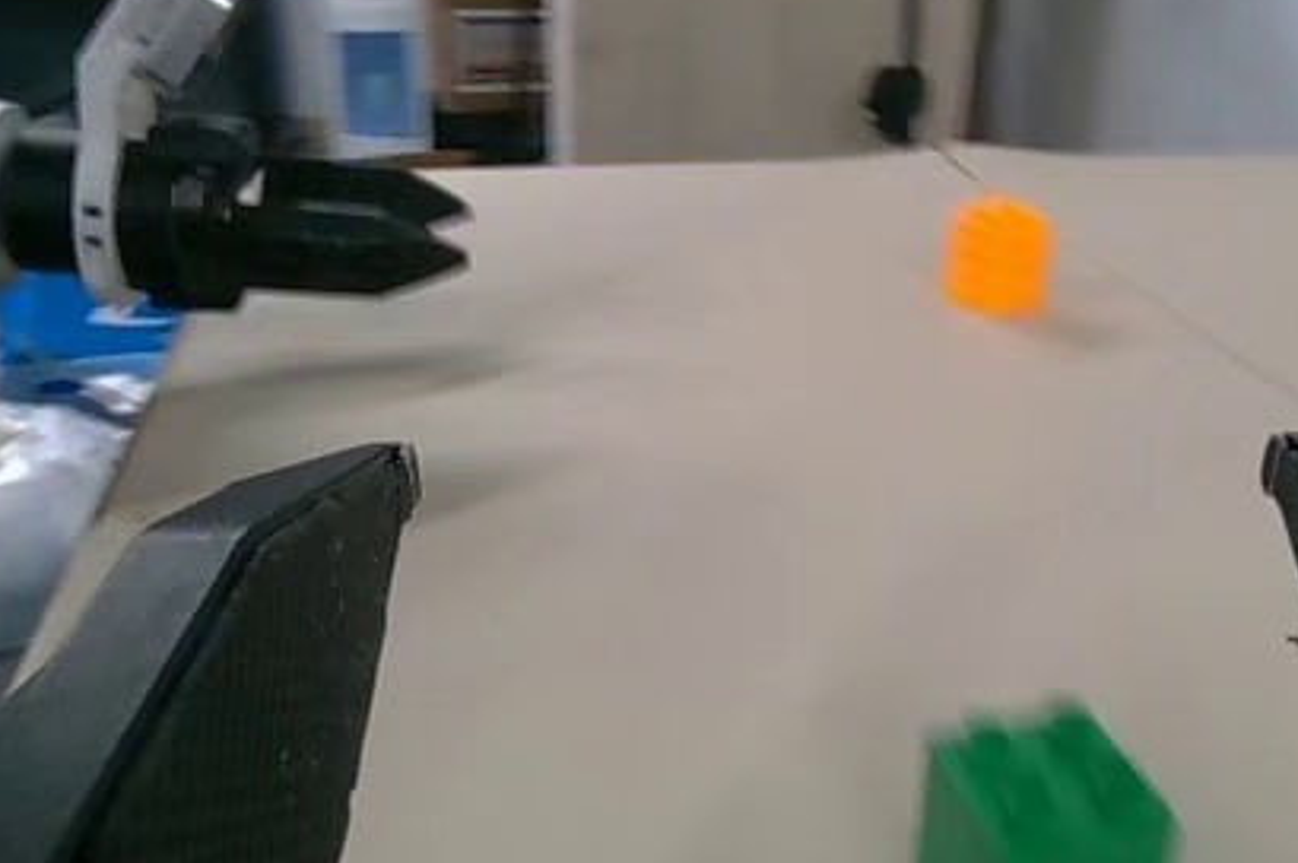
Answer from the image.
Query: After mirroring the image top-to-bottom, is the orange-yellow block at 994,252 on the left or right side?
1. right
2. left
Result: 1
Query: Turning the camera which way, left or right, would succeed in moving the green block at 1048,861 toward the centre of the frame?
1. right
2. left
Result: 1
